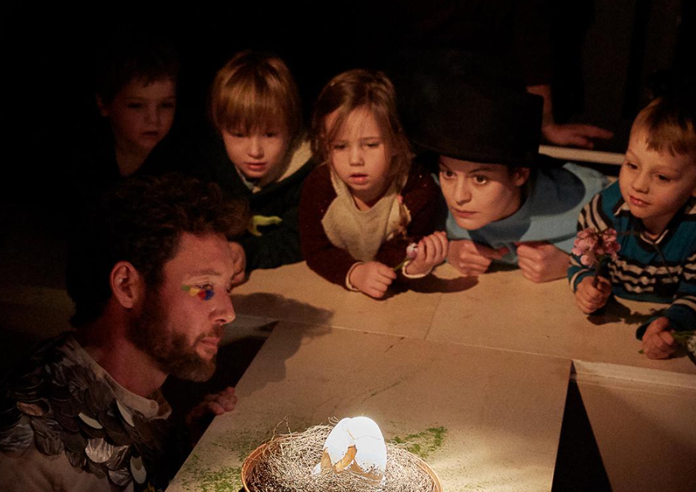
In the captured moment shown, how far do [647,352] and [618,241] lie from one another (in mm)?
364

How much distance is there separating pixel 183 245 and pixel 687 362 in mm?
1497

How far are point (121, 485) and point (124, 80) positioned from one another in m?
1.33

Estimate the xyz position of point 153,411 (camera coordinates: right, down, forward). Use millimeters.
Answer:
(-448, 380, 2672)

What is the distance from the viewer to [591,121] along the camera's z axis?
501 cm

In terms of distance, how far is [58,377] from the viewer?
252cm

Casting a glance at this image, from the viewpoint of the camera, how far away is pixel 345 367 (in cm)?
303

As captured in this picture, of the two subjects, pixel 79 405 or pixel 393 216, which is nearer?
pixel 79 405

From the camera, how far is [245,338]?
11.1ft

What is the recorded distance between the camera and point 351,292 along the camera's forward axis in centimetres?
352

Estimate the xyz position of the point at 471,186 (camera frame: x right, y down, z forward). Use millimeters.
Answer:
(371, -178, 3464)

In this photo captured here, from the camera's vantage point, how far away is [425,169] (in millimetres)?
3591

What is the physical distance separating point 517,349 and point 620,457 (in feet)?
1.50

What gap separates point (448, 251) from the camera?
3639mm

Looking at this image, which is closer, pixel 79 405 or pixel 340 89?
pixel 79 405

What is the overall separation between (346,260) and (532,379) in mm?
753

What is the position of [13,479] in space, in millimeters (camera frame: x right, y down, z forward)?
(-675, 472, 2351)

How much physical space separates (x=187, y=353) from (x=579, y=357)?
1.16 m

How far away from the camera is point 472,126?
3332 mm

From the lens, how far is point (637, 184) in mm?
3199

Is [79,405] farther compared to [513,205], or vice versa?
[513,205]
